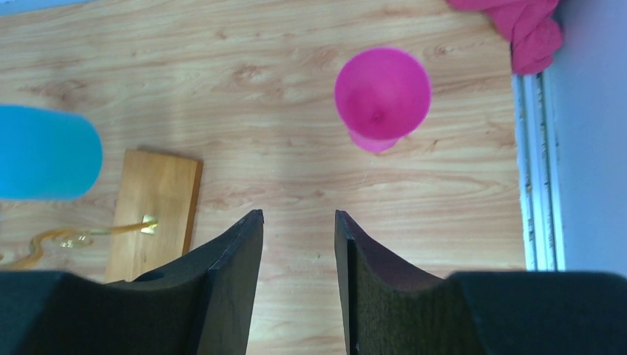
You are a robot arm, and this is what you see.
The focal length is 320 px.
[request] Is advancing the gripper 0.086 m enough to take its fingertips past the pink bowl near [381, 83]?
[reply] no
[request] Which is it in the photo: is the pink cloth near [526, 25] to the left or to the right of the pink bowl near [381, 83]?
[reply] right
